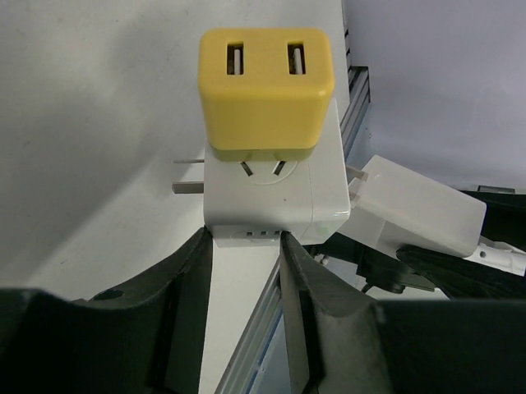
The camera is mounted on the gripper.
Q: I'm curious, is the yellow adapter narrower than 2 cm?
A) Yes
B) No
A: B
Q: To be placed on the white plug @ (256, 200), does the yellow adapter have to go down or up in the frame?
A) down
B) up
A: A
